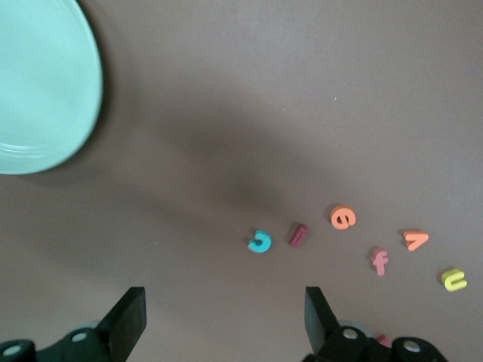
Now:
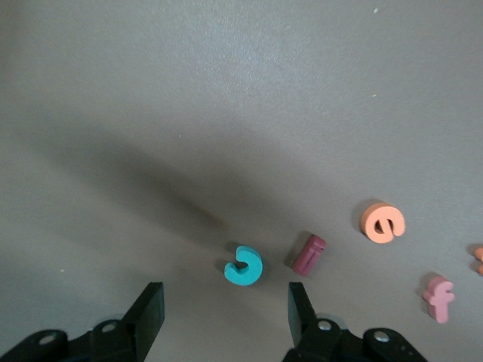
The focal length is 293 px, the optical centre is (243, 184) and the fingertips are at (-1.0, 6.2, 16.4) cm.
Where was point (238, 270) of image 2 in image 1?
[256, 244]
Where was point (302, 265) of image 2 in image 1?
[294, 241]
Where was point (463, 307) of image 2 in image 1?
[394, 265]
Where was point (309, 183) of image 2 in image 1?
[298, 194]
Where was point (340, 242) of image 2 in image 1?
[317, 228]
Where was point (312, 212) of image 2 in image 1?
[300, 211]
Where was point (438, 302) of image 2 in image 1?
[378, 263]
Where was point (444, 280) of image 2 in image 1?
[381, 250]
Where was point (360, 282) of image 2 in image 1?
[330, 251]
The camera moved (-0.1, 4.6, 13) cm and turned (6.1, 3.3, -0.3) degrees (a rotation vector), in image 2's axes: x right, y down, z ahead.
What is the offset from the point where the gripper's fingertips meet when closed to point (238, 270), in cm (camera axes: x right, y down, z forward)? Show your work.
Match in image 1: (256, 244)
Lens distortion: small
Corrected for the turn = (256, 244) rotated by (-6.1, -3.3, 0.3) degrees = (239, 277)
Parallax in y = 277 - 270 = 7 px, too small to triangulate
Depth ≈ 18.8 cm
Right of the camera = (x - centre x) * depth / focal length = (238 - 243) * 18.8 / 293 = -0.3 cm
Down from the camera = (y - centre y) * depth / focal length = (270 - 184) * 18.8 / 293 = 5.5 cm
Offset = (right, down, depth) - fingertips = (-0.3, 5.5, 18.8) - (-1.0, 6.2, 16.4) = (0.7, -0.7, 2.4) cm
Between the fingers? no
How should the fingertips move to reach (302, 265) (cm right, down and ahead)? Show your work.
Match in image 1: (294, 241)
Lens distortion: small
Corrected for the turn = (294, 241) rotated by (-6.1, -3.3, 0.3) degrees = (277, 274)
Parallax in x = 277 - 302 = -25 px
Pixels from centre = 277 - 243 = 34 px
Depth = (focal length * move right - pixels from centre * move ahead) / parallax = (293 * (-0.1) - 34 * 13) / (-25) = (-29.3 - 442) / (-25) = -471.3 / (-25) = 18.9 cm
Right of the camera = (x - centre x) * depth / focal length = (302 - 243) * 18.9 / 293 = 3.8 cm
Down from the camera = (y - centre y) * depth / focal length = (265 - 184) * 18.9 / 293 = 5.2 cm
Offset = (right, down, depth) - fingertips = (3.8, 5.2, 18.9) - (-1.0, 6.2, 16.4) = (4.8, -1.0, 2.5) cm
Between the fingers? no
